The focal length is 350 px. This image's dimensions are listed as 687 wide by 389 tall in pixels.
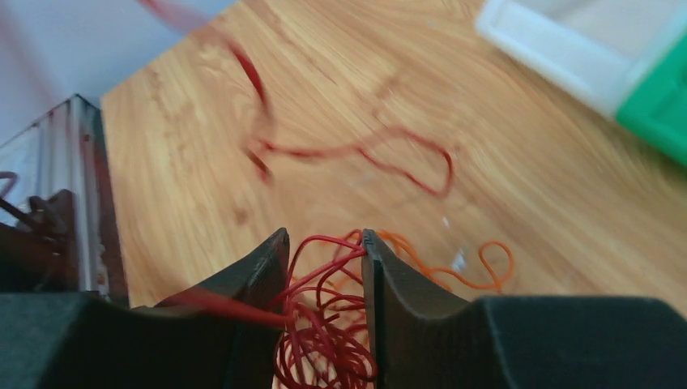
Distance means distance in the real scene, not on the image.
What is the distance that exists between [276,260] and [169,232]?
233 mm

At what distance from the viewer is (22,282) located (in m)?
0.291

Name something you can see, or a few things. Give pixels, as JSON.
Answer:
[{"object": "orange cable", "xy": [446, 271]}]

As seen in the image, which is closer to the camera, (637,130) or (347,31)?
(637,130)

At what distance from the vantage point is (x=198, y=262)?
0.279 meters

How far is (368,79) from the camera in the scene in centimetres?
31.9

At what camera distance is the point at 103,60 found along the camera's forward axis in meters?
0.505

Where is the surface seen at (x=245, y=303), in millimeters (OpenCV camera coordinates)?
(-22, 25, 79)

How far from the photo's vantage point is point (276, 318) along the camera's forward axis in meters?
0.117

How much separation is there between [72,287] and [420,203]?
0.314m

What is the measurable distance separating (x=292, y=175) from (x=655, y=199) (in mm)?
238

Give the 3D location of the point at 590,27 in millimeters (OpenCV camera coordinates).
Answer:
(188, -124, 259)

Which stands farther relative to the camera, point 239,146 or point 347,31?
point 347,31

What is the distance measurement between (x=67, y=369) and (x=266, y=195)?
0.261 meters

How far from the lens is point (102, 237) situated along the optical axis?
34.2cm

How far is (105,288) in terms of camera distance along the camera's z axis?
12.07 inches

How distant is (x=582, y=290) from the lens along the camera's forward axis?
0.182m

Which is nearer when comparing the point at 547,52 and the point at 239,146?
the point at 547,52
